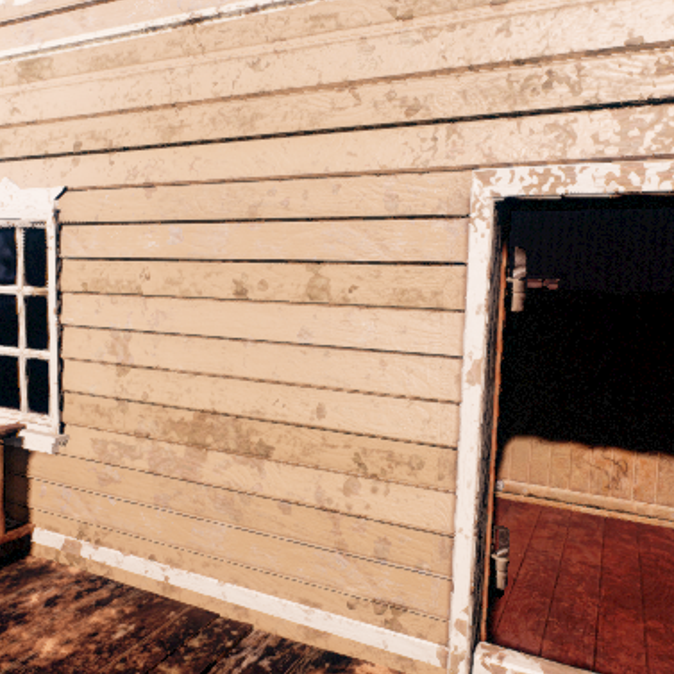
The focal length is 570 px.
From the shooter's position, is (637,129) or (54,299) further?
(54,299)

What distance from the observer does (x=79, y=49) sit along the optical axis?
141 inches

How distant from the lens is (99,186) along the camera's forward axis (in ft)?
11.7

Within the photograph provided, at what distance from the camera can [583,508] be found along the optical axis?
4.66 metres

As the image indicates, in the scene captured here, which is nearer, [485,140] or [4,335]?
[485,140]

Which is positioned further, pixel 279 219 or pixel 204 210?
pixel 204 210

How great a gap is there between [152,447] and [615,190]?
2857 millimetres

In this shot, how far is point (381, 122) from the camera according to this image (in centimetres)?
271

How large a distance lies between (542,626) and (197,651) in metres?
1.85

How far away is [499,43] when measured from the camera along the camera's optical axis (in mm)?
2438

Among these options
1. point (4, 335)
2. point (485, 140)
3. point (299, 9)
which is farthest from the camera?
point (4, 335)

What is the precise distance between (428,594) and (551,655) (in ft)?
2.37

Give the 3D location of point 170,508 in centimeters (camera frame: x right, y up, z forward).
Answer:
(-98, -103, 347)

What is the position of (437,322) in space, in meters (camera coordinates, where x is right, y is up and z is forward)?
(0.48, 0.07, 2.66)

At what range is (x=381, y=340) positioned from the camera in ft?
9.13

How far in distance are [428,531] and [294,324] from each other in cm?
124

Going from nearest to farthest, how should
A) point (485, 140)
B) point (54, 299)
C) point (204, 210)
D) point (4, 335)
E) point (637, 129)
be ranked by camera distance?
point (637, 129) < point (485, 140) < point (204, 210) < point (54, 299) < point (4, 335)

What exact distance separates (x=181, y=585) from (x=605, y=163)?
3200 mm

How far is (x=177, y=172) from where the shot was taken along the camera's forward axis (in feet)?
10.8

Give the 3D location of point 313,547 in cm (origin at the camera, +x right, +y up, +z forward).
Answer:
(-12, -113, 306)

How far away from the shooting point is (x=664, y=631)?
3011 mm

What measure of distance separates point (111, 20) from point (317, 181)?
5.57 feet

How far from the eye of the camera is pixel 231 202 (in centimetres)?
313
